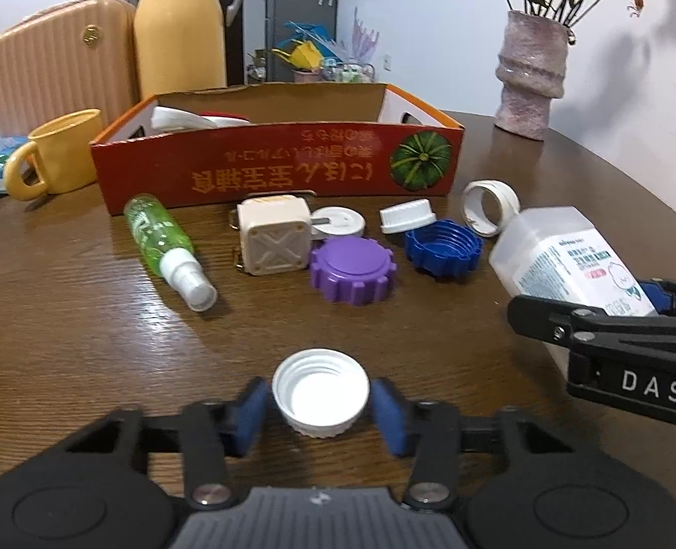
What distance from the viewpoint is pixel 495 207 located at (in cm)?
34.0

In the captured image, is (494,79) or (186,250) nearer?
(186,250)

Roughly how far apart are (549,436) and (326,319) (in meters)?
0.147

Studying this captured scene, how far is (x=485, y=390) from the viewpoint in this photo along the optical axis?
0.175 meters

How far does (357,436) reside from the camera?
0.149 m

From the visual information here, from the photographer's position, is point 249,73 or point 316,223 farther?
point 249,73

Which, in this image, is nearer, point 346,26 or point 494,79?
point 494,79

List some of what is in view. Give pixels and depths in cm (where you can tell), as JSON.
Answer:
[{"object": "cream plug adapter", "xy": [273, 236], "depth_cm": 21.9}, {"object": "white lint brush", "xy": [193, 118], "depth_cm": 23.2}, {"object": "white ring", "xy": [490, 200]}, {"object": "green spray bottle", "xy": [158, 230], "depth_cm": 21.7}, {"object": "blue cap", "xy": [443, 248], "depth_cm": 24.9}, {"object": "white screw cap", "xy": [320, 400], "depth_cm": 14.7}]

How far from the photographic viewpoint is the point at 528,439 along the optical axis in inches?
3.15

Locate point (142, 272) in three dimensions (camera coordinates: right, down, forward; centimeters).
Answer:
(-13.4, -0.3, 23.2)

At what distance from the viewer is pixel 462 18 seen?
1037mm

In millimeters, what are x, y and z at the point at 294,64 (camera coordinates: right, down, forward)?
(-303, -1558, 2430)

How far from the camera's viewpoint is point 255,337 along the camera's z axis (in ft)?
0.638

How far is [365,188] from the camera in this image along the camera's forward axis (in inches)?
12.77

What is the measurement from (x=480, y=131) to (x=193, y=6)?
1.632 ft

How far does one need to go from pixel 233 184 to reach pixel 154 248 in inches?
4.25

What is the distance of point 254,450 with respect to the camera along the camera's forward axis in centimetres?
14.3

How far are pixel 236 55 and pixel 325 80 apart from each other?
2.405 m
